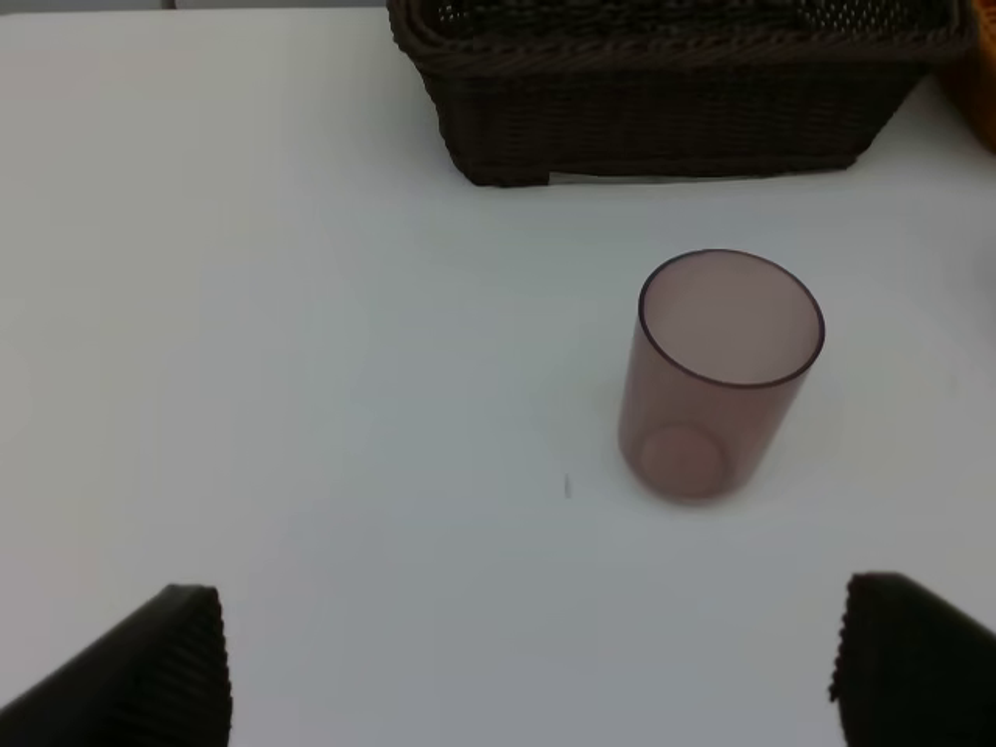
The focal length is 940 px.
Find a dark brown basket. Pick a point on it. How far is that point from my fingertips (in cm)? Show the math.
Where the fingertips would meet: at (531, 609), depth ≈ 12.4 cm
Dark brown basket: at (654, 109), depth ≈ 48.8 cm
Ahead = object depth - fingertip depth = 48.8 - 12.4 = 36.4 cm
Right of the fingertips ≈ 7.3 cm
Down from the fingertips ≈ -16.9 cm
Total distance = √(ahead² + right² + down²) = √(36.4² + 7.3² + (-16.9)²) = 40.8 cm
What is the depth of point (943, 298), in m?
0.492
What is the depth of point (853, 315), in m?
0.483
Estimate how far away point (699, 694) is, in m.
0.359
